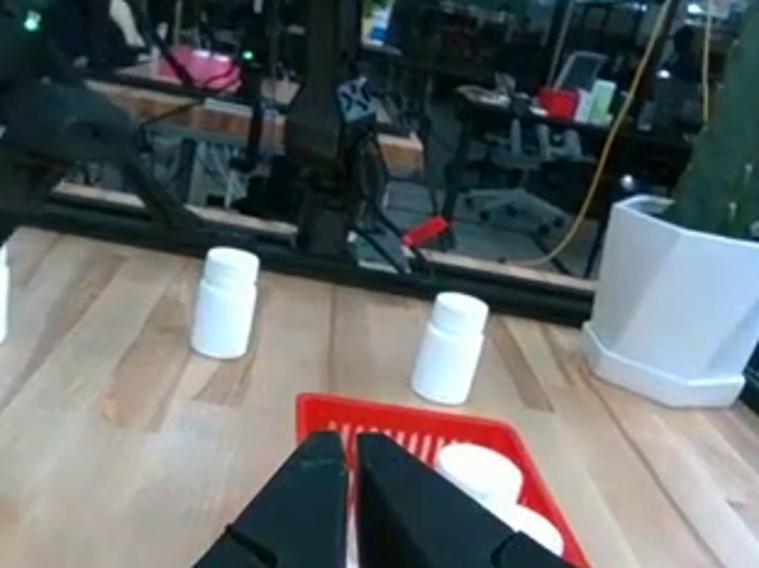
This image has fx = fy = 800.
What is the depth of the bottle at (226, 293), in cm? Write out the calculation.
Physical span ~ 7.7 cm
Edge pixels: (216, 358), (234, 249)
Span in pixels = sqrt((234 - 216)**2 + (358 - 249)**2) = 110 px
Depth = focal length * physical span / span in pixels = 800 * 7.7 / 110 = 56.0 cm
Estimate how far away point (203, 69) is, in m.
1.987
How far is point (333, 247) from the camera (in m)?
0.758
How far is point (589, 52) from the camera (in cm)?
369.0
